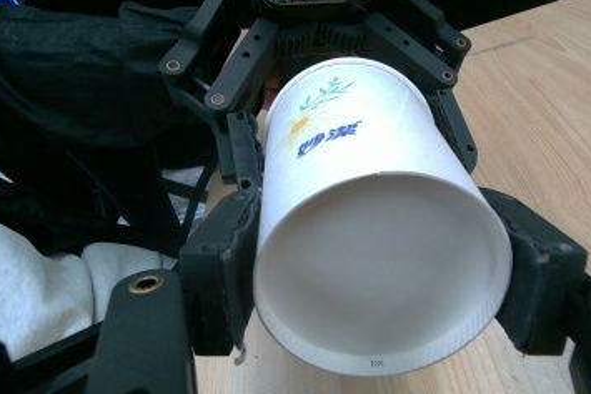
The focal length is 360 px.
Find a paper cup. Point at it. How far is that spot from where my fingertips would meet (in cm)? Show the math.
Where the fingertips would meet: pixel (364, 222), depth ≈ 11.2 cm
Paper cup: pixel (382, 276), depth ≈ 7.4 cm
Ahead = object depth − fingertip depth = 7.4 − 11.2 = -3.8 cm
Right of the fingertips ≈ 0.1 cm
Down from the fingertips ≈ 0.9 cm
Distance = √(ahead² + right² + down²) = √((-3.8)² + 0.1² + 0.9²) = 3.9 cm
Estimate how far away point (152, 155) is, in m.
0.432
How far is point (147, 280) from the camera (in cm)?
6.9
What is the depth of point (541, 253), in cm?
6.9
